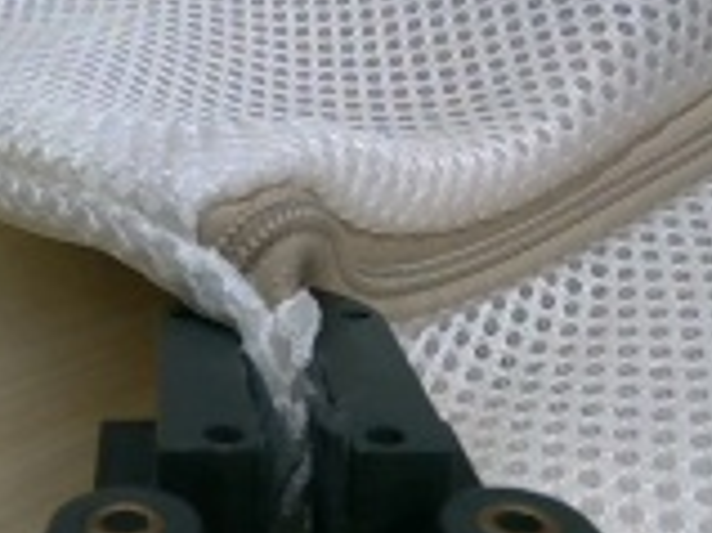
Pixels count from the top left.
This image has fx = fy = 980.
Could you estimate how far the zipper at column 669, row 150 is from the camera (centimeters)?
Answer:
I'd say 17.9 cm.
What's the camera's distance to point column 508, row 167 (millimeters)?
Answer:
Close to 156 mm.
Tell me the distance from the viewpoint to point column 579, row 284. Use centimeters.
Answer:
Roughly 16.6 cm from the viewpoint.
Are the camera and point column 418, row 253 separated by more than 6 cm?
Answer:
Yes.
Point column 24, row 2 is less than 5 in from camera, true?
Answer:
No.
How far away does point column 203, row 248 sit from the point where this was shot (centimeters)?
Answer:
Point column 203, row 248 sits about 10.6 cm away.
